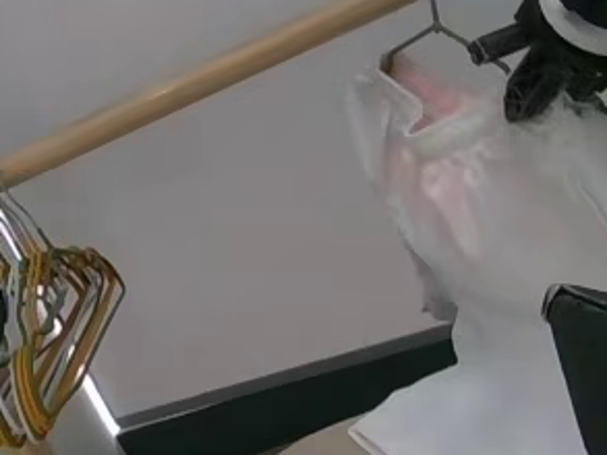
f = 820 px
Guess how far the surface at (17,377) is from the lens. [mm] Digits only.
582

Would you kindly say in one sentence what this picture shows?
It shows a tilted view of a wooden clothes rod with a cluster of hangers on the left and a white and pinkish garment on a hanger on the right, beside black gripper parts.

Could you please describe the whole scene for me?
A light wooden rod runs diagonally across the top left in front of a plain grey wall, with a bunch of yellowish and silvery hangers on it at the left. On the right, a sheer white garment with a pinkish area hangs on a dark hanger, close to a black gripper-like device. A dark panel or ledge with a grey top edge runs along the bottom, and the view is tilted.

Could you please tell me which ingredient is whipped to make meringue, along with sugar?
Egg whites.

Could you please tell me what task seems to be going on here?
A garment on a hanger seems to be getting hung on or taken off a clothes rod.

For this image, is the surface at (568,331) less than 68 mm away from the camera? Yes or no?
no

Say how far the surface at (568,331) is from the wooden rail @ (199,83). [mm] Digits only.
594

depth of the wooden rail @ (199,83)
[mm] Digits only.
675

